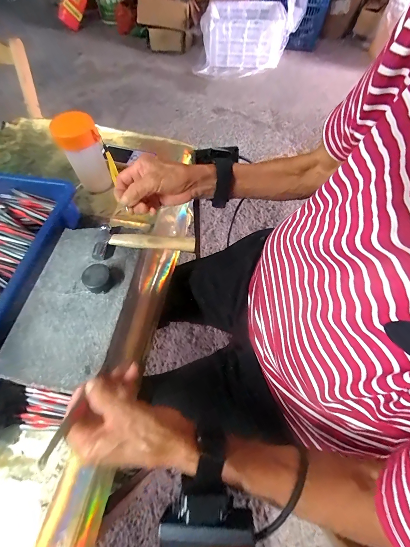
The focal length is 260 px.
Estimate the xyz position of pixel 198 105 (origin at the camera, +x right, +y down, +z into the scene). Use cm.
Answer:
(-4.4, -112.3, 173.6)

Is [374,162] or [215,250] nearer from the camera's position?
[374,162]

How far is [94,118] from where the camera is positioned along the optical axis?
173.0 cm

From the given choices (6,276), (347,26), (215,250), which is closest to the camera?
(6,276)

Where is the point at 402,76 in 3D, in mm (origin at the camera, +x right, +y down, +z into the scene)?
(155, -155, 204)

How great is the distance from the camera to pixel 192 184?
1.132 feet

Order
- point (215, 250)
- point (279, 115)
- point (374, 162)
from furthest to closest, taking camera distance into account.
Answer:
point (279, 115) > point (215, 250) > point (374, 162)

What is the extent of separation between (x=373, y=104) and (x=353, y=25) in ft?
8.518

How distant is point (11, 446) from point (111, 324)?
189mm

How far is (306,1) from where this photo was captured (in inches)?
66.07

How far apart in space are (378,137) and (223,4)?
2.219 m

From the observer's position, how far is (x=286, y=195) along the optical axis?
0.389 meters

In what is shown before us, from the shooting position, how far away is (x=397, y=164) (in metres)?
0.175

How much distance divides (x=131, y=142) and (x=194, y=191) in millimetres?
372

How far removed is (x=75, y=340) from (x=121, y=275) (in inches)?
4.14

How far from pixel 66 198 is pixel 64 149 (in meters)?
0.082

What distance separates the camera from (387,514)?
17.9 centimetres

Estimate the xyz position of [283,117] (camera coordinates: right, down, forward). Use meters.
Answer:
(0.481, -0.963, 1.596)

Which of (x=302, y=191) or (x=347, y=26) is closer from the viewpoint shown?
(x=302, y=191)

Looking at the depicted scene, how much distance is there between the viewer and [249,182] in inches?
14.43

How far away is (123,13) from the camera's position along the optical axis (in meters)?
2.010

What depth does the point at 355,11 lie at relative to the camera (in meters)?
1.867

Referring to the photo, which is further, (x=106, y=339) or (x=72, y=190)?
(x=72, y=190)
